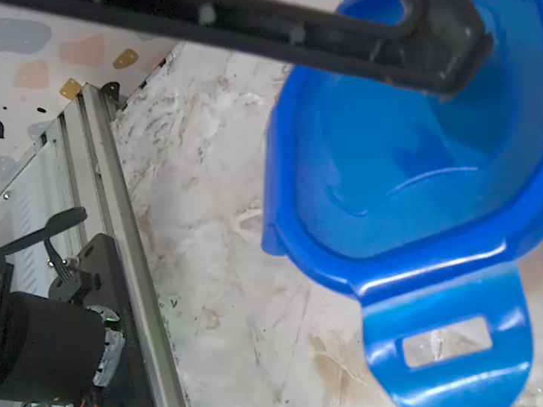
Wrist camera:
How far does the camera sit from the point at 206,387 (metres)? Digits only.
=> 0.335
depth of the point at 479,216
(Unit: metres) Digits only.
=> 0.091
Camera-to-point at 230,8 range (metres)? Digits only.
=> 0.089
